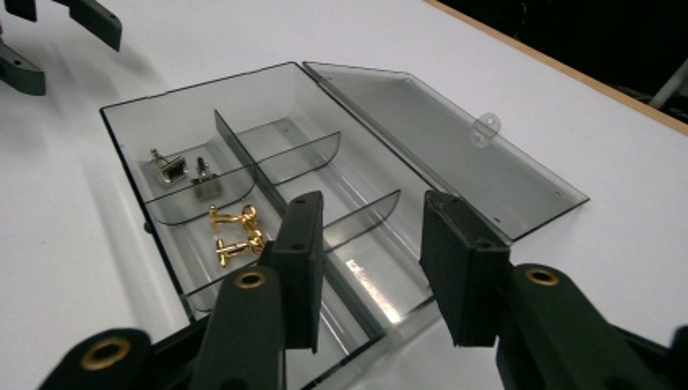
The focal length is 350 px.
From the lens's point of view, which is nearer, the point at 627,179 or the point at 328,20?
the point at 627,179

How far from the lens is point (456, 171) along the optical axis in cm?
24.9

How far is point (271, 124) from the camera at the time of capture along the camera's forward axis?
10.34 inches

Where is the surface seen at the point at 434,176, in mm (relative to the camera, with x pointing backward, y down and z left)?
(-244, -14, -63)

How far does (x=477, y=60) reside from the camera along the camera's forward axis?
37.0 cm

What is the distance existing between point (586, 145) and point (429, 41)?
0.650 feet

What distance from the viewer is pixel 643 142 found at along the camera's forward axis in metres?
0.295

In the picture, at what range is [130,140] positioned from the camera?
0.684 feet

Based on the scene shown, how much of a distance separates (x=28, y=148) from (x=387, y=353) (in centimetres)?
25.3

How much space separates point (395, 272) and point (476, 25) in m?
0.424

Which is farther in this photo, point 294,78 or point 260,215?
point 294,78

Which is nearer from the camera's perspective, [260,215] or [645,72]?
[260,215]

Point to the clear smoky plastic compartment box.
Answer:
(268, 202)

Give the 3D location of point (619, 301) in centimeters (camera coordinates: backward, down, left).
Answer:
(-19.0, 5.7, -15.1)

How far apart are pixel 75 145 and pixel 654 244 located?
379 millimetres

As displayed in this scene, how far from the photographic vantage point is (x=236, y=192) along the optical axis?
205 mm

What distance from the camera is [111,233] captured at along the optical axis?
190 mm

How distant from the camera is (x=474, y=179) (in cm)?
24.6
